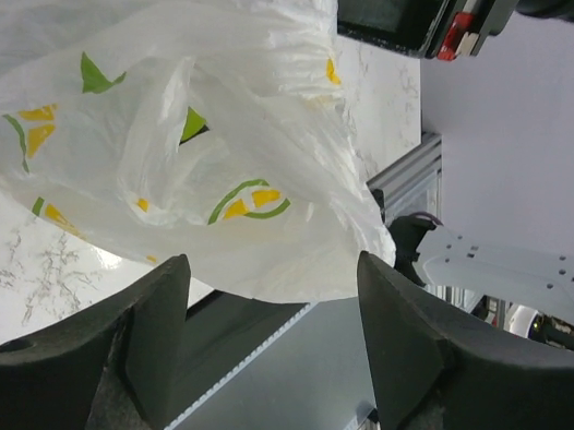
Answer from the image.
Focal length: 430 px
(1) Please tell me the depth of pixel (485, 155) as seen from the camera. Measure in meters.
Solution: 0.77
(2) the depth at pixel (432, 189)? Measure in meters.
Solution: 0.85
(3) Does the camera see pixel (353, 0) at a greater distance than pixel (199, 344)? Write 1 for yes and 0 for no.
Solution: 0
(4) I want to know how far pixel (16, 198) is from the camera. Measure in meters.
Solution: 0.32
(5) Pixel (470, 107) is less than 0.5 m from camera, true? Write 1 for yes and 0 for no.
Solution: 0
